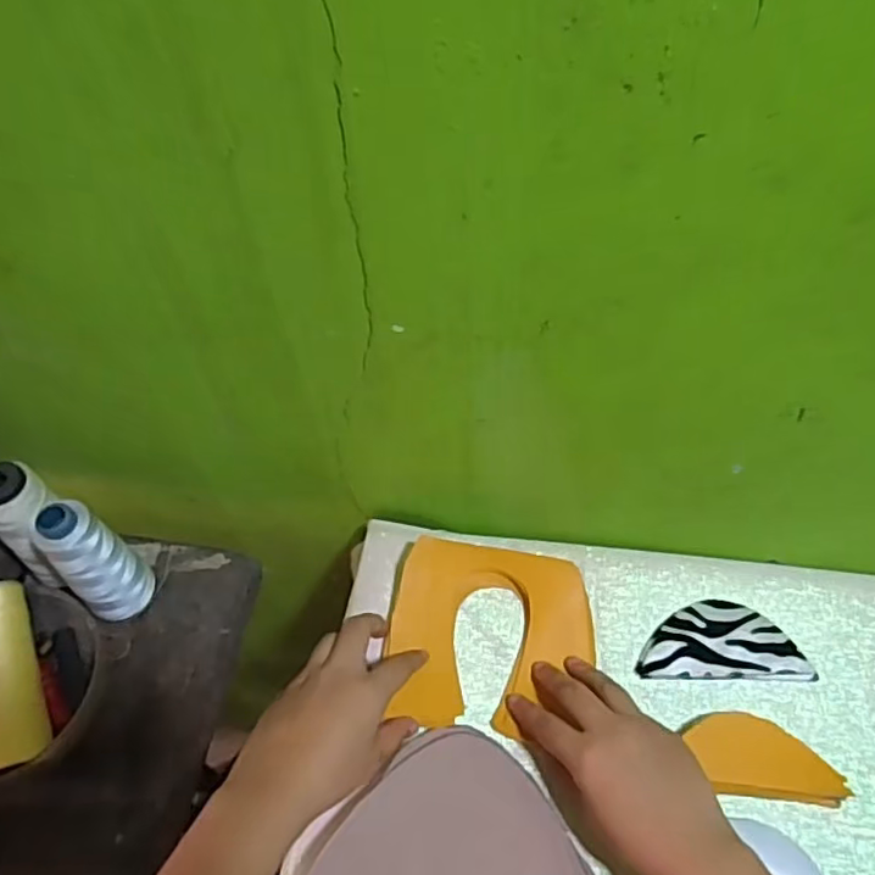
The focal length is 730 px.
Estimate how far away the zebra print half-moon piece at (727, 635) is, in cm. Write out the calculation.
Edge pixels: (635, 667), (814, 668)
Actual span ≈ 12.4 cm
Span in the image = √((814 - 635)² + (668 - 667)²) = 179 px
Distance = focal length × actual span / span in the image = 730 × 12.4 / 179 = 50.6 cm
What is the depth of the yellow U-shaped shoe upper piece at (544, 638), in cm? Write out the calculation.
Edge pixels: (385, 641), (595, 639)
Actual span ≈ 14.2 cm
Span in the image = √((595 - 385)² + (641 - 639)²) = 210 px
Distance = focal length × actual span / span in the image = 730 × 14.2 / 210 = 49.4 cm
